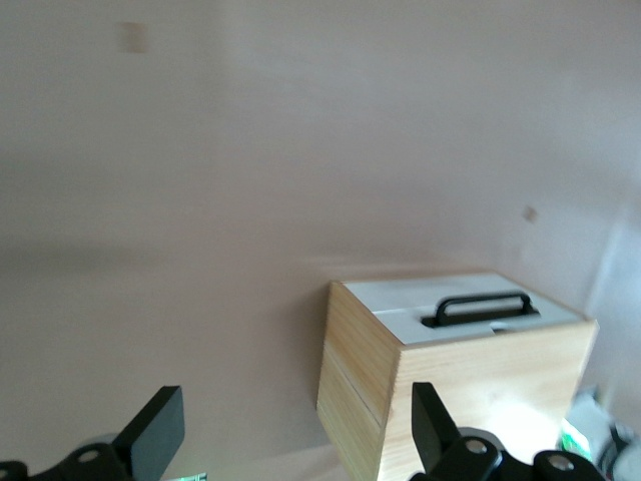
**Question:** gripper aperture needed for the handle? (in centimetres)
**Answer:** 3.9 centimetres

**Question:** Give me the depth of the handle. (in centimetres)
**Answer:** 50.3 centimetres

